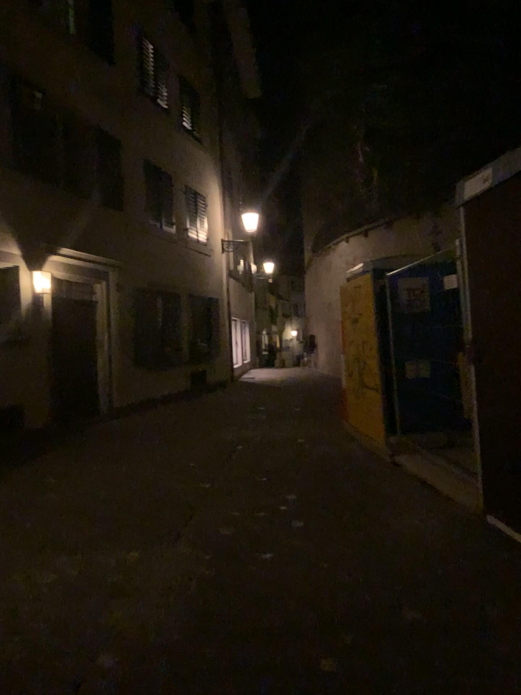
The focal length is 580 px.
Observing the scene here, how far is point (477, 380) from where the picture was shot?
13.3 ft

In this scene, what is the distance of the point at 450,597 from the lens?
3170 mm

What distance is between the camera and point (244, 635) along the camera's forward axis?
2951mm

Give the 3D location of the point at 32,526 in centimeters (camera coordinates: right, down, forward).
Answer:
(-180, 148, 462)

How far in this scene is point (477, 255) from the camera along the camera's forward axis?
12.7ft

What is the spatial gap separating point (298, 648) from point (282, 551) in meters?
1.23

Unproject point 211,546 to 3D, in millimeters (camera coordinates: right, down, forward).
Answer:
(-345, 1490, 4207)

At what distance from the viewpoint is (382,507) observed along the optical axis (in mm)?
4879

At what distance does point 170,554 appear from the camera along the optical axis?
13.4 feet

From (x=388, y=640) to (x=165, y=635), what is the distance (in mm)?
1131

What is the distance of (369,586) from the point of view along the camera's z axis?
3371 millimetres

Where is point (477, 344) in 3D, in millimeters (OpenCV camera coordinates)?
(1512, 34, 4023)

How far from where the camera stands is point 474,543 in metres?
3.91

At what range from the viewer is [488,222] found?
3805mm
